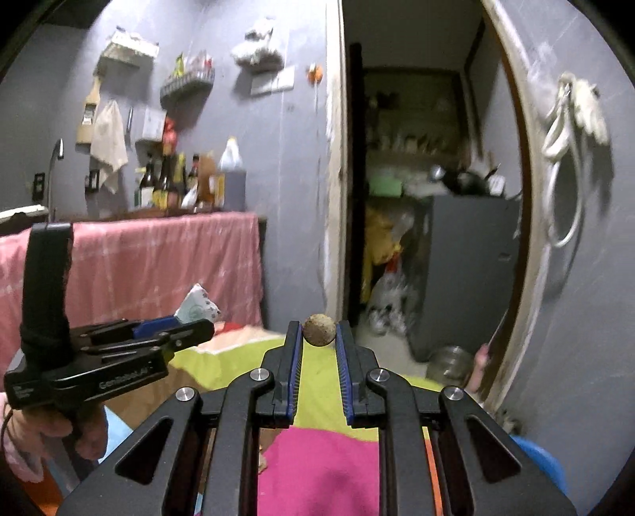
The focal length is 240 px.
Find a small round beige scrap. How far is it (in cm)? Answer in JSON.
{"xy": [318, 328], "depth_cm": 11.5}
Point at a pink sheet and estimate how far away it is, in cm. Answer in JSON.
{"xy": [133, 269], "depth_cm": 34.7}
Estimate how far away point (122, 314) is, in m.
0.324
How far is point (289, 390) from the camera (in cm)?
7.3
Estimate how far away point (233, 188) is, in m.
0.665
